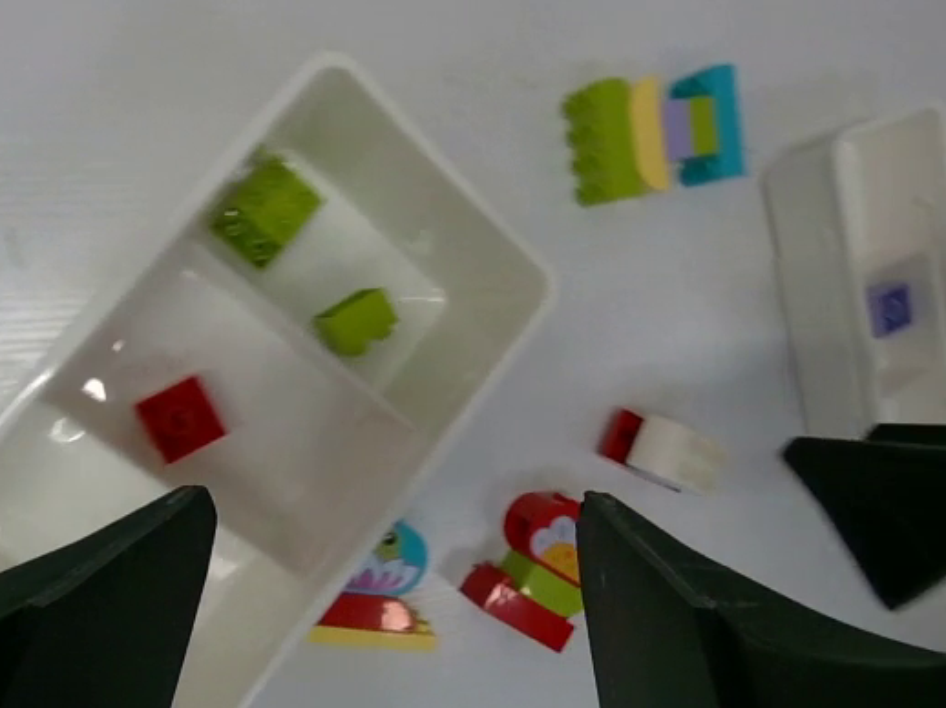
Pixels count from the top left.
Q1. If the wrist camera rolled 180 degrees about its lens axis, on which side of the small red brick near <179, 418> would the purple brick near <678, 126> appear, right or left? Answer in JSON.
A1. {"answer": "left"}

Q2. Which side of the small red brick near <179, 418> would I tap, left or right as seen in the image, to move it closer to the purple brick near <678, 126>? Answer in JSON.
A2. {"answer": "left"}

